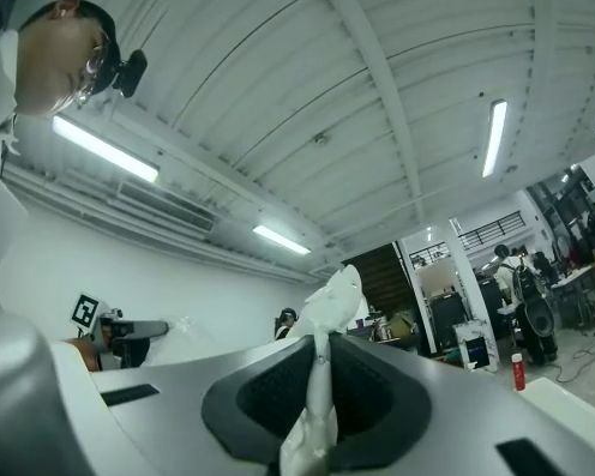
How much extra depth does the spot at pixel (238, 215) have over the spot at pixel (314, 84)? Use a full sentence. With the spot at pixel (314, 84) set to zero depth, the spot at pixel (238, 215) sits at 1.42m.
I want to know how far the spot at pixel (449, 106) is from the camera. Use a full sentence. The z-distance from the camera to the spot at pixel (449, 106) is 1.22m.
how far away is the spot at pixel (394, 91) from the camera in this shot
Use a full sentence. Relative to the camera, the spot at pixel (394, 91) sits at a depth of 1.07m.
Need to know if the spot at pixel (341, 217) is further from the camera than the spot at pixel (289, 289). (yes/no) No.
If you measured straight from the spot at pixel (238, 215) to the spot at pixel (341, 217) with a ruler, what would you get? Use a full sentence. The estimated distance from the spot at pixel (341, 217) to the spot at pixel (238, 215) is 1.62m.
